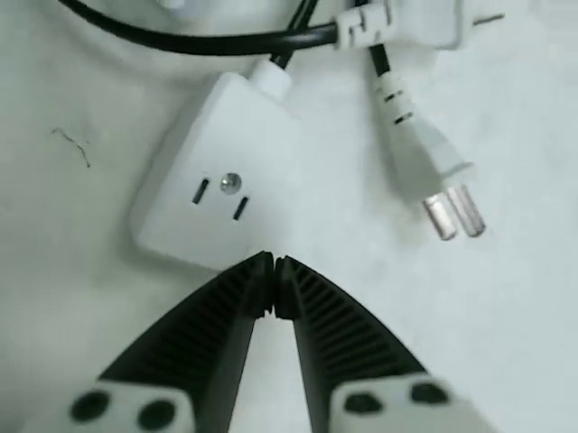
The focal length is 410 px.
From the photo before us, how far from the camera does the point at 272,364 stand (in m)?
0.138

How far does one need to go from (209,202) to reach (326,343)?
4.5cm

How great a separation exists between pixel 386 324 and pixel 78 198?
0.107 m

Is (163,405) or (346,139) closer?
(163,405)

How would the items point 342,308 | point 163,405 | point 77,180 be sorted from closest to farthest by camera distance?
point 163,405, point 342,308, point 77,180

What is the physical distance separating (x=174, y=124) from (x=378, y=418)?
97 millimetres

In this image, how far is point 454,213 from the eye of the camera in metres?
0.123

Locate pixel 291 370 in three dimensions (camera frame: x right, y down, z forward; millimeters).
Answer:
(-2, 52, 139)

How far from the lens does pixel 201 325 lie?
9.5 centimetres

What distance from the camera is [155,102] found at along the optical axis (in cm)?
12.2

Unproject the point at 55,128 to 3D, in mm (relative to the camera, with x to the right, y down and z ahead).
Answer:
(-71, -26, 120)

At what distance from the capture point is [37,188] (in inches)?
4.81

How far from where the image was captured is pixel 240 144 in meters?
0.102

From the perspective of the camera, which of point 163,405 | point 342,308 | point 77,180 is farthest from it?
point 77,180

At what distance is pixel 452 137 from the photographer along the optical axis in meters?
0.131

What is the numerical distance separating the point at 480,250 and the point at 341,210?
50 mm

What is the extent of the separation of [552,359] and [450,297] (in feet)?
0.157

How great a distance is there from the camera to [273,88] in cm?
10.5

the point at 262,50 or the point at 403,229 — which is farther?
the point at 403,229

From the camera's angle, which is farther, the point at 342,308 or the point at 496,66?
the point at 496,66

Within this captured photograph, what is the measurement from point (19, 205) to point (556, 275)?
17.7 centimetres

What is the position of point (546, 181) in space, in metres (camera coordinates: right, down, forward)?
(0.084, -0.012, 0.137)

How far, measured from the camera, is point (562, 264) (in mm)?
143
